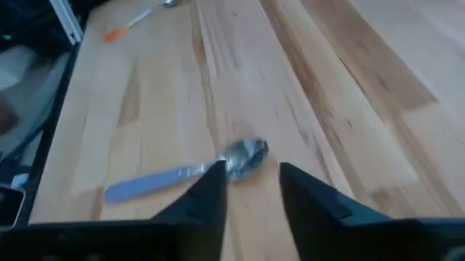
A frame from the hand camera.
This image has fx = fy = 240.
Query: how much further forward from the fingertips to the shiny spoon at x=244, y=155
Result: 0.077 metres.
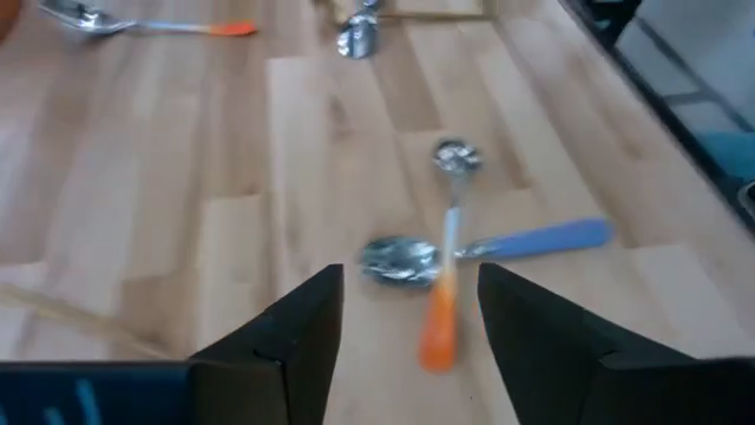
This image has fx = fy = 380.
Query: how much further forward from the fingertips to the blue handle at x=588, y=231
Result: 0.127 metres.
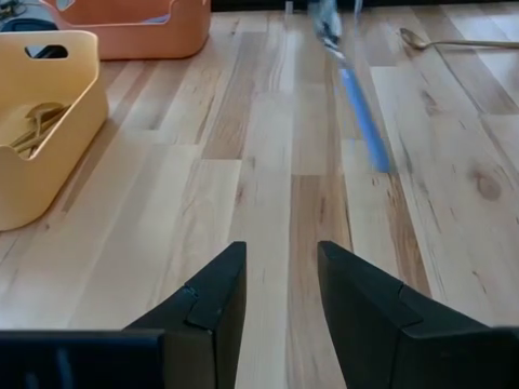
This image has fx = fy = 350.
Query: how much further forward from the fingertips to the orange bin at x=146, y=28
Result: 0.375 metres.
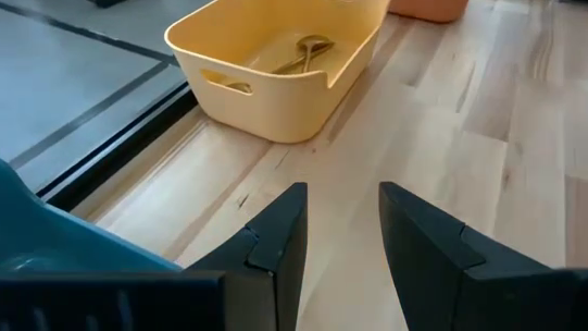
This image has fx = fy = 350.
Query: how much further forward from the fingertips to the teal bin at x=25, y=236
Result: 0.080 metres.
